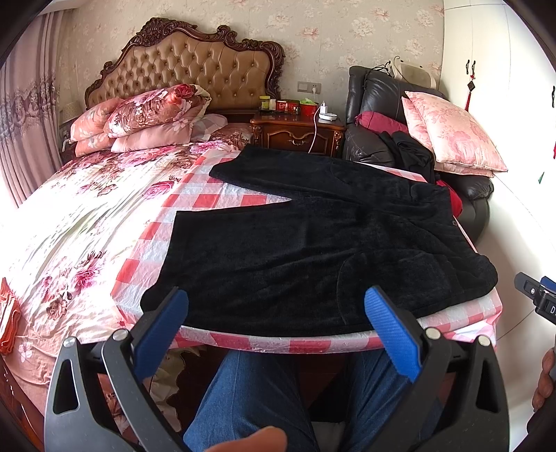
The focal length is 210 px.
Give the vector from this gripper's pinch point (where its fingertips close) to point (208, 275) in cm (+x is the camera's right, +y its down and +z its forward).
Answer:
(-11.6, 4.4, 20.7)

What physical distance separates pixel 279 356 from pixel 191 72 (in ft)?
6.201

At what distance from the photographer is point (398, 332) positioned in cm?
7.4

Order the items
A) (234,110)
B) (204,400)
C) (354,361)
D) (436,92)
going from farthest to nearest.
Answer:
(234,110) > (436,92) > (354,361) > (204,400)

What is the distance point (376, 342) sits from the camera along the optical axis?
0.880ft

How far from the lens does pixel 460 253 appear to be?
1.151 ft

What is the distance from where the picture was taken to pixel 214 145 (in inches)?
44.11

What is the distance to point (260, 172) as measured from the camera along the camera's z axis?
595mm

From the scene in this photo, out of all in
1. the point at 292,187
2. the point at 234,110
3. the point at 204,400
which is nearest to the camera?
the point at 204,400

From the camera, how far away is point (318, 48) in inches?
45.31

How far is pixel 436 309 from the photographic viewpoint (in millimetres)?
275

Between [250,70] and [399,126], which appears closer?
[399,126]

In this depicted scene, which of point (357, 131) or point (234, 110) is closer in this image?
point (357, 131)

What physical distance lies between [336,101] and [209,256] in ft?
5.245

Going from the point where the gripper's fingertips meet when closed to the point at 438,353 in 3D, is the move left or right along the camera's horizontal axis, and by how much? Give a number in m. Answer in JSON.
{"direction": "right", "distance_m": 0.058}

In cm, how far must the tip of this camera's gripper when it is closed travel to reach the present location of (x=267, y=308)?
19.0

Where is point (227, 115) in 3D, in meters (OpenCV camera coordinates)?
(-0.402, -0.889, 1.489)

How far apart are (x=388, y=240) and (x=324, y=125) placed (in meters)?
1.021

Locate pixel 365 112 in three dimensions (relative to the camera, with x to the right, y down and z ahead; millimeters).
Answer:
(522, -698, 1069)

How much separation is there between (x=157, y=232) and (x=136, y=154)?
109.2 centimetres

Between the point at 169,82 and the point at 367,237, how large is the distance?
1917mm

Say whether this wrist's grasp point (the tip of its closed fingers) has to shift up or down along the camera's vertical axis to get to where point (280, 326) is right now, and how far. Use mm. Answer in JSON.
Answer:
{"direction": "down", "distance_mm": 103}

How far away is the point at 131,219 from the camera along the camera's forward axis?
0.623 meters

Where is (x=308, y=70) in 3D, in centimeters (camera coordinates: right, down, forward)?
(22.5, -119.9, 128.6)

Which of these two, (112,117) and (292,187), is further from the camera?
(112,117)

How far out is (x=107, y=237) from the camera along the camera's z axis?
1.819 ft

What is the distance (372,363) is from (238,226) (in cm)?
38.4
